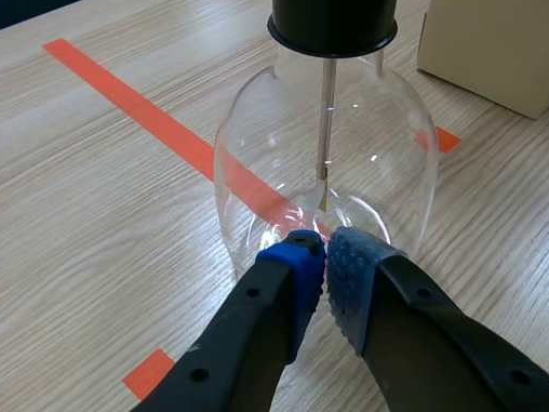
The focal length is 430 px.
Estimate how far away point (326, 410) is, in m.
0.170
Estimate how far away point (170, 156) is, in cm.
27.0
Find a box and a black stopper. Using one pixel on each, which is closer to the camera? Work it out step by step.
Box: pixel (516, 31), depth ≈ 25.8 cm
Black stopper: pixel (333, 8), depth ≈ 11.4 cm
Comparison: 11.4 < 25.8
Answer: black stopper
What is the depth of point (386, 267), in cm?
11.3
